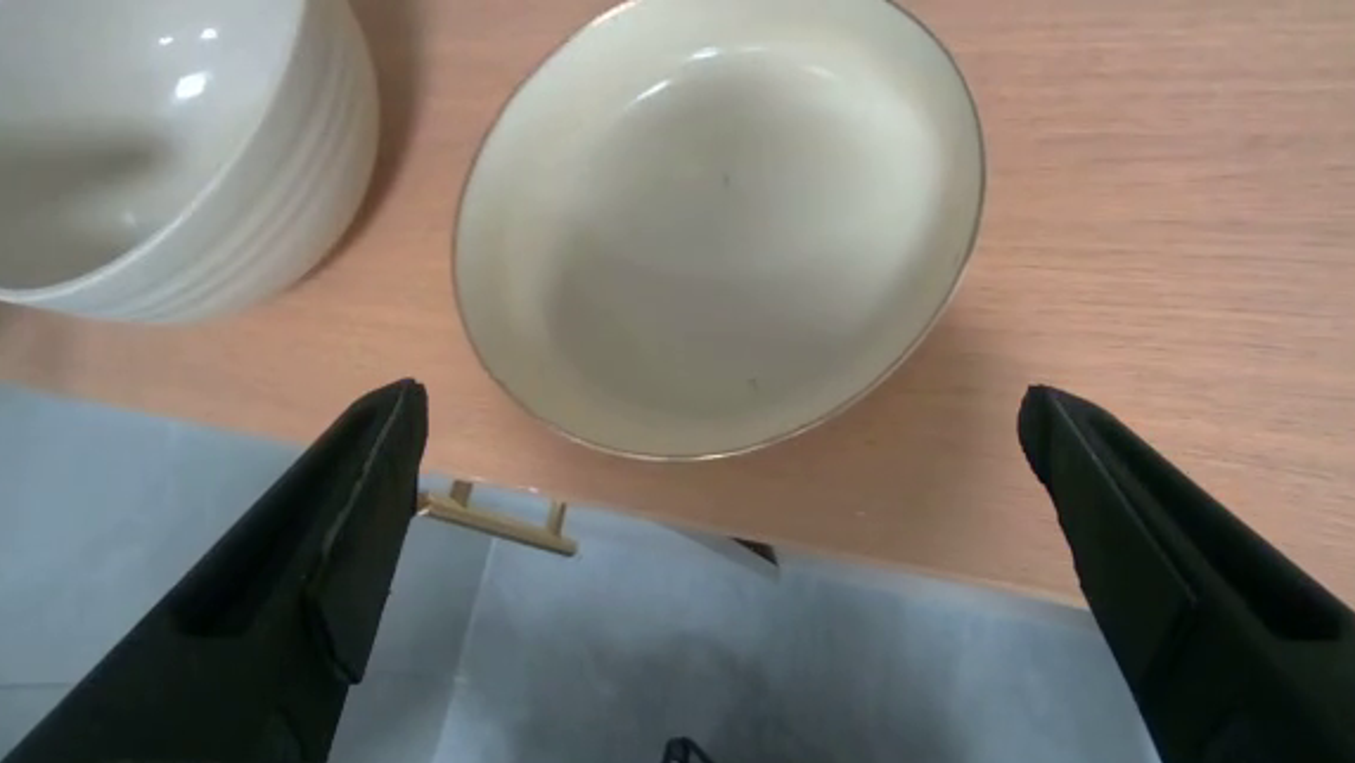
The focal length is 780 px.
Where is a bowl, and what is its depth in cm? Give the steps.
Position in the image: (726, 188)
Edge pixels: (458, 229), (977, 229)
Span in pixels = 977 - 458 = 519 px
Physical span ≈ 15.2 cm
Depth = focal length * physical span / span in pixels = 780 * 15.2 / 519 = 22.8 cm
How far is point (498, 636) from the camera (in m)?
1.079
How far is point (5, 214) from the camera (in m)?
0.263
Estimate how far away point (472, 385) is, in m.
0.255
